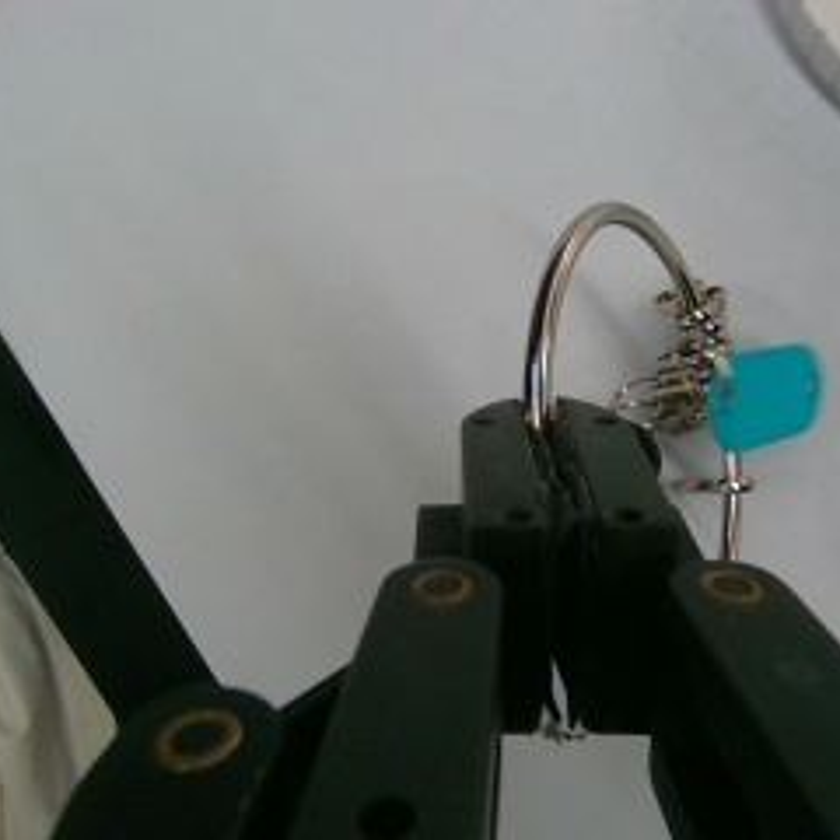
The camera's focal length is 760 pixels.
Q: Any idea how wide the little blue tag at (x=761, y=411) is, in centimeters? Just the number.
A: 2.9
Q: How far does the little blue tag at (x=761, y=411) lie from the point of view of this shot, in centimeters? Just the number.
A: 18.2
